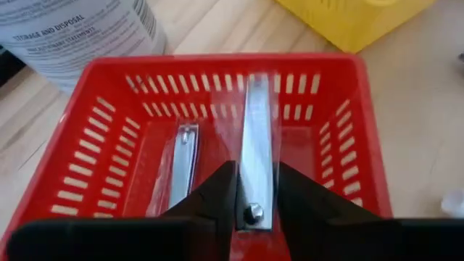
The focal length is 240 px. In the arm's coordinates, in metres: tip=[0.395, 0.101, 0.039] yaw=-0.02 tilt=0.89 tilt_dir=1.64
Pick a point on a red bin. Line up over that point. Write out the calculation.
Red bin: at (95, 130)
Going straight down, the gripper lands at: (255, 173)
Gap right in the picture ~ -0.090 m
Gap up in the picture ~ 0.029 m
Picture right, in the arm's axes = (cos(yaw), sin(yaw)) = (cos(-0.02), sin(-0.02)) = (1.000, -0.020)
Picture up, in the arm's axes = (-sin(yaw), cos(yaw)) = (0.020, 1.000)
Move = gap right * picture right + gap up * picture up = -0.090 * (1.000, -0.020) + 0.029 * (0.020, 1.000) = (-0.089, 0.031) m
Goal = tip + move = (0.395, 0.101) + (-0.089, 0.031) = (0.306, 0.132) m
Length of the move = sqrt((-0.089)**2 + 0.031**2) = 0.094 m
Lined up before the move (within 0.02 m)? 0.094 >= 0.02, so no
